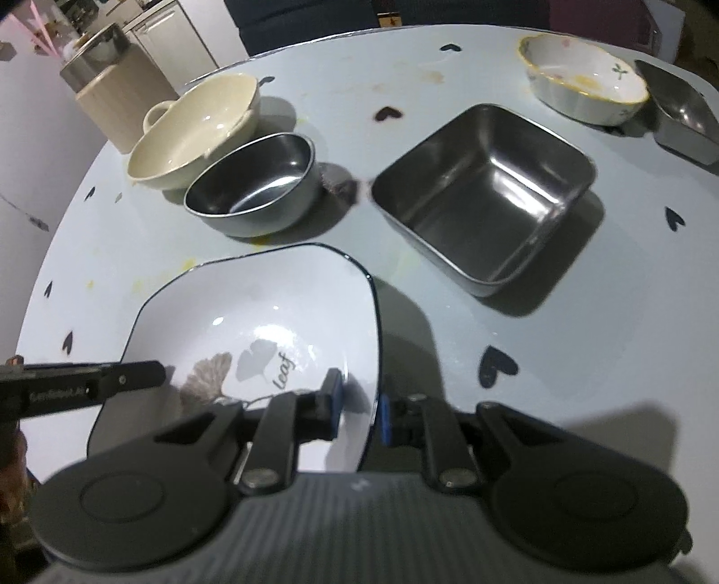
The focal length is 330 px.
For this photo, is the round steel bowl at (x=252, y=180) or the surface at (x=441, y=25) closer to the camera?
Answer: The round steel bowl at (x=252, y=180).
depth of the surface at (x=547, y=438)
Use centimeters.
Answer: ~6.7cm.
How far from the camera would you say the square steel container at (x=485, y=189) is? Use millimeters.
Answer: ~229mm.
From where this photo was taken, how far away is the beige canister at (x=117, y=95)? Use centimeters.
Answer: ~31.4cm.
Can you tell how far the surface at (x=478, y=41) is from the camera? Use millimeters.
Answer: ~320mm.
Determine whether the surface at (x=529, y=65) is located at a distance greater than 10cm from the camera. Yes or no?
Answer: Yes.
